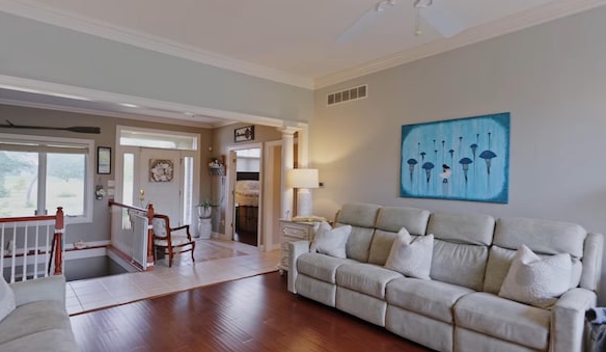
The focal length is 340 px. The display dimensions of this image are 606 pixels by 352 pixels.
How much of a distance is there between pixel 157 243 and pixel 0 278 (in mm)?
3059

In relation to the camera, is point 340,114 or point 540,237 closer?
point 540,237

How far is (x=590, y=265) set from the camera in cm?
259

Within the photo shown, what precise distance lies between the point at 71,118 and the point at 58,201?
1554mm

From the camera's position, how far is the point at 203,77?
434 centimetres

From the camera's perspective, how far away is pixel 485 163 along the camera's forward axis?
3472 mm

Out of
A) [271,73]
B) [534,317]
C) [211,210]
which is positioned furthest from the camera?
[211,210]

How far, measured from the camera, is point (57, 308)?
2.24m

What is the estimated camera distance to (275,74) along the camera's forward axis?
499 cm

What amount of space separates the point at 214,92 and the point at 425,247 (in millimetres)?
3162

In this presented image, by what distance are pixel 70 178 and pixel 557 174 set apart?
7421 millimetres

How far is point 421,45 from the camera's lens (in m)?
3.96

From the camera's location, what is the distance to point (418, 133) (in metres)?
4.04

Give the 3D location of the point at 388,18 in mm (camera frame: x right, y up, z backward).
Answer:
(831, 1532, -3303)

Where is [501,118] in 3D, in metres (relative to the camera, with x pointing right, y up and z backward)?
(1.97, 0.56, -3.37)

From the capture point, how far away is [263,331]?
298cm

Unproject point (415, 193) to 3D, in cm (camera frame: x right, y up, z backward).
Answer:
(134, -21, -404)

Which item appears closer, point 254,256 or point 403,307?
point 403,307

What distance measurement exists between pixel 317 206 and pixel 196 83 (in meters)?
2.50

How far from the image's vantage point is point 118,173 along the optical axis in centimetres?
676

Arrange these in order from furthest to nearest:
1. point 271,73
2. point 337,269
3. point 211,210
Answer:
point 211,210 > point 271,73 > point 337,269

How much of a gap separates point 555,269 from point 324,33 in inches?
119

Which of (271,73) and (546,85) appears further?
(271,73)
